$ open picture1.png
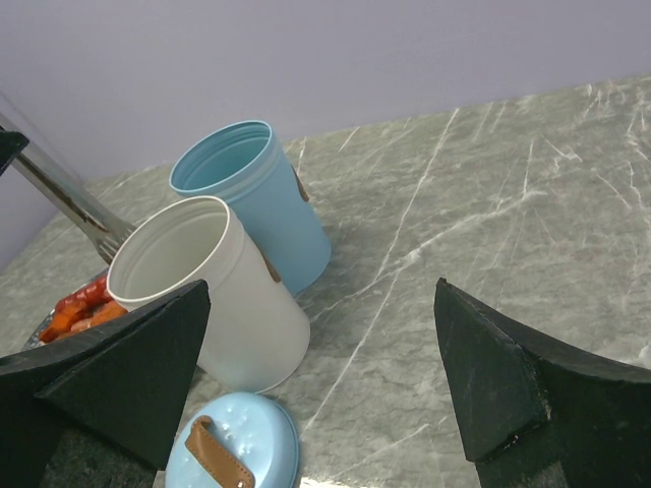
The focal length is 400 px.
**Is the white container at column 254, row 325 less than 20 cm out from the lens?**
No

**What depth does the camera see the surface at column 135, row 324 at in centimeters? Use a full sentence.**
The surface at column 135, row 324 sits 9.9 cm from the camera.

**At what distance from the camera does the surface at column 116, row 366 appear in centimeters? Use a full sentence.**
From the viewpoint of this photo, the surface at column 116, row 366 is 8.8 cm away.

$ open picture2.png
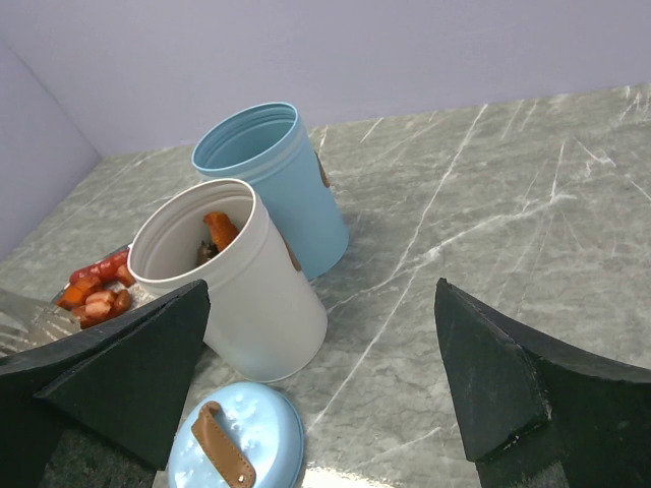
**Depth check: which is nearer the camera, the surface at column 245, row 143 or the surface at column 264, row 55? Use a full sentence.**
From the camera's viewpoint, the closer of the surface at column 245, row 143 and the surface at column 264, row 55 is the surface at column 245, row 143.

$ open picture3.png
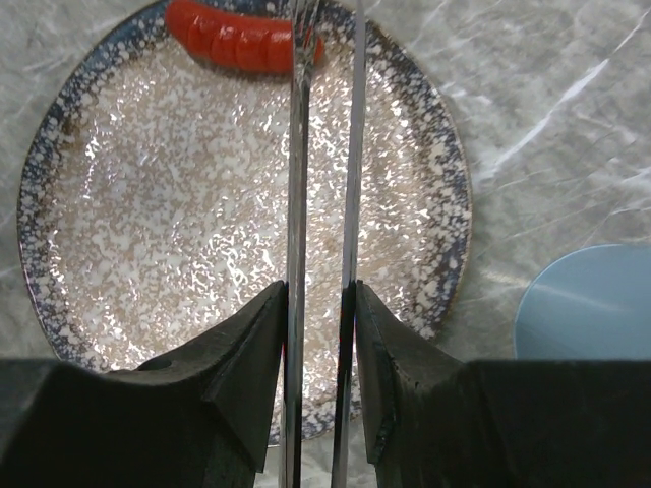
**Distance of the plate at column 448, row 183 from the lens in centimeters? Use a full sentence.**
Relative to the camera, the plate at column 448, row 183 sits at a depth of 21.5 cm.

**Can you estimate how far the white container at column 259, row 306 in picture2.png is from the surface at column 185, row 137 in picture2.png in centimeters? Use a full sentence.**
The actual distance between the surface at column 185, row 137 in picture2.png and the white container at column 259, row 306 in picture2.png is close to 58.1 cm.

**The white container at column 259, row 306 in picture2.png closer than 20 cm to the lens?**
No

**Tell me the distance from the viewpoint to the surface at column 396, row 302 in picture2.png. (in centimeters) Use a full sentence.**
The camera sees the surface at column 396, row 302 in picture2.png at a depth of 37.6 cm.

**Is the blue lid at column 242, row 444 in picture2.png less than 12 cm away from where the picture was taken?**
No

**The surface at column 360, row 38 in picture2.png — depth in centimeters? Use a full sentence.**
The photo places the surface at column 360, row 38 in picture2.png at a depth of 53.8 cm.

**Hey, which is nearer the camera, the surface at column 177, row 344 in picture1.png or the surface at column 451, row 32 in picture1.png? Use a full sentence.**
Looking at the surface at column 177, row 344 in picture1.png and the surface at column 451, row 32 in picture1.png, what sits nearer the lens is the surface at column 177, row 344 in picture1.png.

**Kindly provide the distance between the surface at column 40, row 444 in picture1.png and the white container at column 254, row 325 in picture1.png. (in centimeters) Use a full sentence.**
The 3D distance between the surface at column 40, row 444 in picture1.png and the white container at column 254, row 325 in picture1.png comes to 25.2 cm.

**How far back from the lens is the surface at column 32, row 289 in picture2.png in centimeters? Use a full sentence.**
The camera depth at the surface at column 32, row 289 in picture2.png is 59.6 cm.

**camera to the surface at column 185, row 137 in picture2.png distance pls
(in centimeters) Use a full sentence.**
Looking through the camera, the surface at column 185, row 137 in picture2.png is about 77.1 cm away.

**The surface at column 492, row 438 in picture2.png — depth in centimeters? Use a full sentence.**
As far as I can tell, the surface at column 492, row 438 in picture2.png is 9.3 cm from the camera.

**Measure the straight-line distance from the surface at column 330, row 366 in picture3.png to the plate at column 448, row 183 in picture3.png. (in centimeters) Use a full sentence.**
The vector from the surface at column 330, row 366 in picture3.png to the plate at column 448, row 183 in picture3.png has a length of 12.2 cm.

